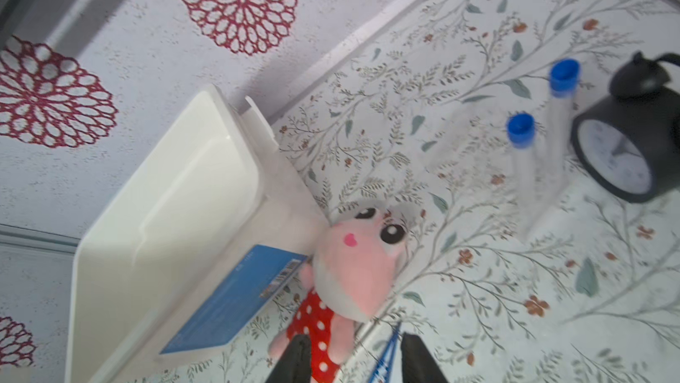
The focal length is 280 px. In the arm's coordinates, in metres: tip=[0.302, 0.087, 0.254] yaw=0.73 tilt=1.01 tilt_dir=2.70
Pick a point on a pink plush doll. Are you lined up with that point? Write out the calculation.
Pink plush doll: at (347, 276)
Going straight down, the gripper lands at: (479, 335)
Gap right in the image: about -0.102 m
Gap up in the image: about 0.051 m
Image right, in the arm's axes = (cos(yaw), sin(yaw)) = (cos(0.73), sin(0.73)) = (0.745, 0.667)
Image up, in the arm's axes = (-sin(yaw), cos(yaw)) = (-0.667, 0.745)
Move = gap right * image right + gap up * image up = -0.102 * (0.745, 0.667) + 0.051 * (-0.667, 0.745) = (-0.110, -0.030) m
Target = tip + move = (0.302, 0.087) + (-0.110, -0.030) = (0.192, 0.057) m
Distance to move = sqrt((-0.110)^2 + (-0.030)^2) = 0.114 m
Lined up (within 0.02 m)? 0.114 >= 0.02, so no
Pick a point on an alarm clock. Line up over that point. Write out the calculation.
Alarm clock: at (647, 141)
Going straight down, the gripper lands at: (479, 335)
Gap right in the image: about 0.147 m
Gap up in the image: about 0.119 m
Image right, in the arm's axes = (cos(yaw), sin(yaw)) = (cos(0.73), sin(0.73)) = (0.745, 0.667)
Image up, in the arm's axes = (-sin(yaw), cos(yaw)) = (-0.667, 0.745)
Move = gap right * image right + gap up * image up = 0.147 * (0.745, 0.667) + 0.119 * (-0.667, 0.745) = (0.030, 0.187) m
Target = tip + move = (0.302, 0.087) + (0.030, 0.187) = (0.332, 0.274) m
Distance to move = sqrt(0.030^2 + 0.187^2) = 0.189 m
Lined up to begin with (within 0.02 m)? 0.189 >= 0.02, so no
